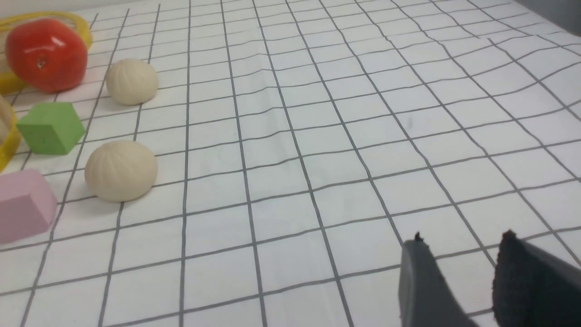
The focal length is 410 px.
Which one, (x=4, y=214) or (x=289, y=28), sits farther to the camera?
(x=289, y=28)

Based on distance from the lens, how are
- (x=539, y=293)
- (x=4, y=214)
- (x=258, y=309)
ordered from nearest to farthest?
(x=539, y=293), (x=258, y=309), (x=4, y=214)

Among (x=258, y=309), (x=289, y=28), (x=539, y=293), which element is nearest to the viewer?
(x=539, y=293)

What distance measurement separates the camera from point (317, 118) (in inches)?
15.14

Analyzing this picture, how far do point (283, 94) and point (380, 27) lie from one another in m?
0.178

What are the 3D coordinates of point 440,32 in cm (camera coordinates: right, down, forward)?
(16.6, -16.3, 48.6)

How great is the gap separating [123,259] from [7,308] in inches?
2.92

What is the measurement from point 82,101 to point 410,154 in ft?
1.136

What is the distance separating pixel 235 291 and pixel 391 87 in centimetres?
25.6

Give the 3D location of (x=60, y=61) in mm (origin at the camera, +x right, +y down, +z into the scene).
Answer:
(-249, -114, 431)

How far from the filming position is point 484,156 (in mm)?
326

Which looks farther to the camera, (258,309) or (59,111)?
(59,111)

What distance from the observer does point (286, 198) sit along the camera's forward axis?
0.312 metres

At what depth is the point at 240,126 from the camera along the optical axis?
386 millimetres

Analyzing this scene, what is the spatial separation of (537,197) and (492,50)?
0.217m

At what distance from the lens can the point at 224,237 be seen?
0.289 meters

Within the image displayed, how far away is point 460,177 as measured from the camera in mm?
312

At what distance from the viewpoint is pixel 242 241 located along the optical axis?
28.5cm

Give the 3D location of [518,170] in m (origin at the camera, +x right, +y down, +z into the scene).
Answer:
(0.164, 0.000, 0.310)

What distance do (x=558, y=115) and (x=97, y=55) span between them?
52.0 centimetres

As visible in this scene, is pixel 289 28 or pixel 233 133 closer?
pixel 233 133

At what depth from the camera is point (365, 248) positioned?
272mm

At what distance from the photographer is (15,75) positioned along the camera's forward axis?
0.461 meters
